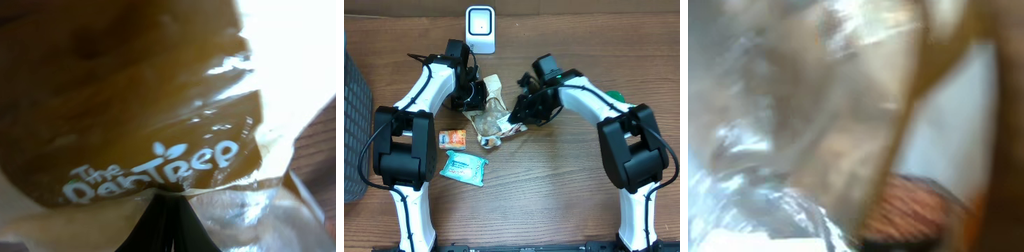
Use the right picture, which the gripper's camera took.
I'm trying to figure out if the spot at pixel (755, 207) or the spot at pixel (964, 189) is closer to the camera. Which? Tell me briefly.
Going with the spot at pixel (964, 189).

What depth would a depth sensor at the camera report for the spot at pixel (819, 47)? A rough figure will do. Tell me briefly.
Roughly 11 centimeters from the viewpoint.

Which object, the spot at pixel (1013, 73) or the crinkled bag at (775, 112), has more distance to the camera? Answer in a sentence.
I'd go with the crinkled bag at (775, 112).

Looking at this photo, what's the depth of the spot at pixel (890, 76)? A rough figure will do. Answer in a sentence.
It's roughly 11 centimeters from the lens.

